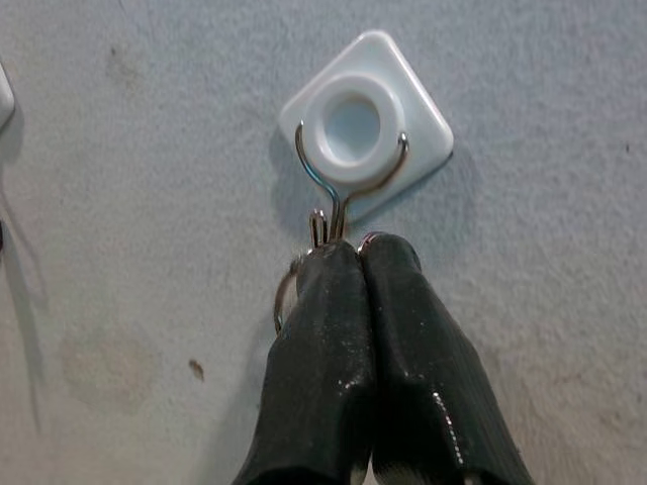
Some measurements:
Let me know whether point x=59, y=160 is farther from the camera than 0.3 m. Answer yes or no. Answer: no
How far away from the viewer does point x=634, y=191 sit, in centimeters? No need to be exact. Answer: around 9 cm
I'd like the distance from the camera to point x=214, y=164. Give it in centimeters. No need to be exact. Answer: around 15 cm
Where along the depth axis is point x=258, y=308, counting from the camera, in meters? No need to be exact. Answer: around 0.14 m
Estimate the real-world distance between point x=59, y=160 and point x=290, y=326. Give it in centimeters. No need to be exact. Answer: around 18 cm
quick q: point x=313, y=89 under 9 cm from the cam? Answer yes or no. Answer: no
